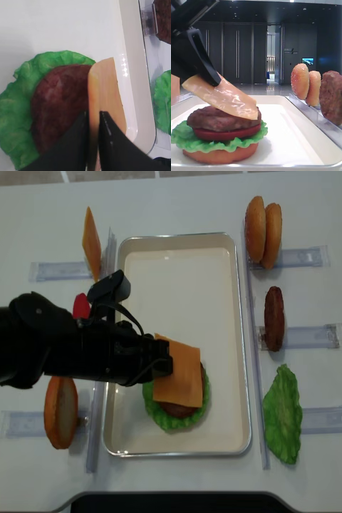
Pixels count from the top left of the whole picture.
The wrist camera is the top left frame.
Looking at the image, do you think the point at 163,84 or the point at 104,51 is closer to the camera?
the point at 104,51

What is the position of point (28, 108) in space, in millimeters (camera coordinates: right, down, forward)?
(-47, 19, 151)

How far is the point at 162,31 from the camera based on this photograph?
0.259 metres

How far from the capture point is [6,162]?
165 mm

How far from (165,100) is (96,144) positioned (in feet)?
0.675

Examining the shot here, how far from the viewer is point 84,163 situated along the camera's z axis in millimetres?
97

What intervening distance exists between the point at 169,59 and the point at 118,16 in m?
0.143

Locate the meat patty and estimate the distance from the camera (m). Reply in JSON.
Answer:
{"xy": [57, 103], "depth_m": 0.142}

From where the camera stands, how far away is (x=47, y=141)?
0.142 meters

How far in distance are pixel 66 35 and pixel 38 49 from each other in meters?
0.035

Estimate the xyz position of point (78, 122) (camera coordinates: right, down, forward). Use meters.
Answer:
(-0.004, 0.020, 0.101)

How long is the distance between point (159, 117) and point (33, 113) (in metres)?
0.198

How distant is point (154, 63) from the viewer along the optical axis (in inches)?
11.48

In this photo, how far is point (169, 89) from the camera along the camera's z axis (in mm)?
274

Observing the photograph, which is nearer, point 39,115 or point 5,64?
point 39,115

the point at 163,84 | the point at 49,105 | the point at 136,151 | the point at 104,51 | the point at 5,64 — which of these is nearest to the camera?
the point at 136,151

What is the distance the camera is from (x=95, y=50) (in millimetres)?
217

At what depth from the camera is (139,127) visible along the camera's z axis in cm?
26.0
